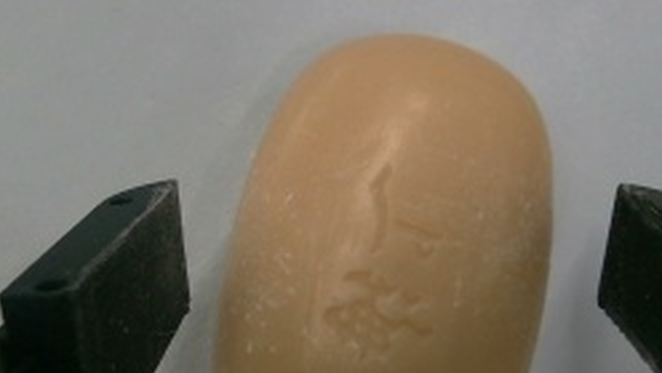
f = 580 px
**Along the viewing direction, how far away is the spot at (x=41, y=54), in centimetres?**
13.4

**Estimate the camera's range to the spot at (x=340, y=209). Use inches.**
3.9

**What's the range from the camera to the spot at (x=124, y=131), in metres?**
0.130

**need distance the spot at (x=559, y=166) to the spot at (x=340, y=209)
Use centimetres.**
5.8

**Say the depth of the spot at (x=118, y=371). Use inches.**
3.1

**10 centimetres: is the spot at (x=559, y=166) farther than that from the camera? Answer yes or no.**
yes

